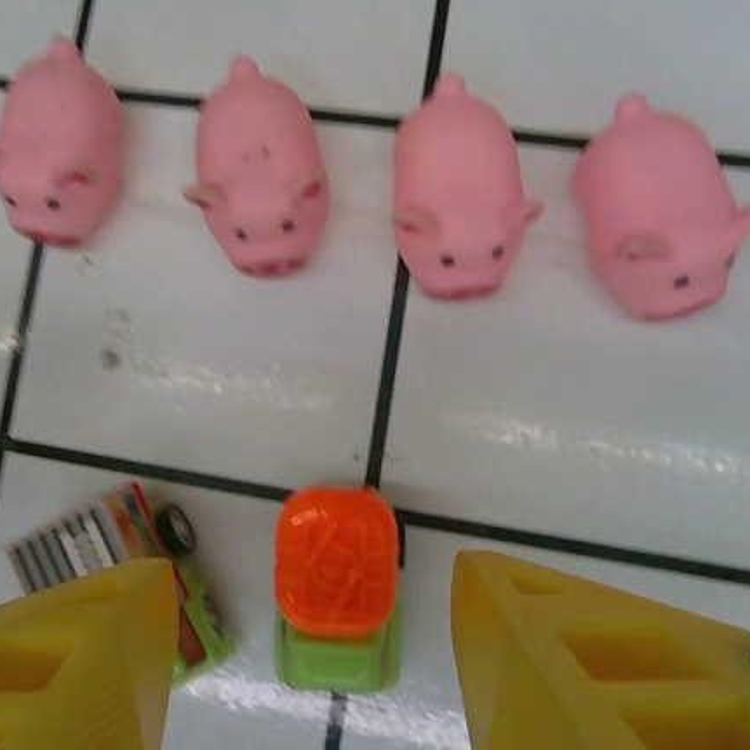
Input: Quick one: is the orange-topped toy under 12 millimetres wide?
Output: No.
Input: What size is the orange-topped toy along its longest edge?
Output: 43 millimetres.
